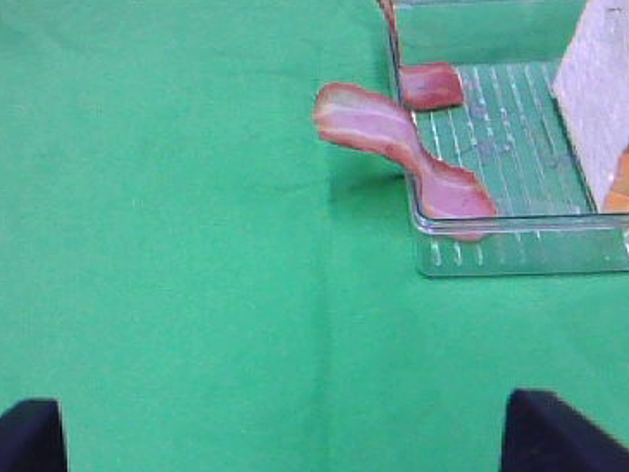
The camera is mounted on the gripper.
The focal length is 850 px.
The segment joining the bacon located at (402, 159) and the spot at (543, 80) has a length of 0.171 meters.
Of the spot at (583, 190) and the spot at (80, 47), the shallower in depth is the spot at (583, 190).
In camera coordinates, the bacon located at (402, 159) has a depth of 0.420 meters.
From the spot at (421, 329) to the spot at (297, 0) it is 0.288 meters.
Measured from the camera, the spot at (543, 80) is 0.544 meters away.
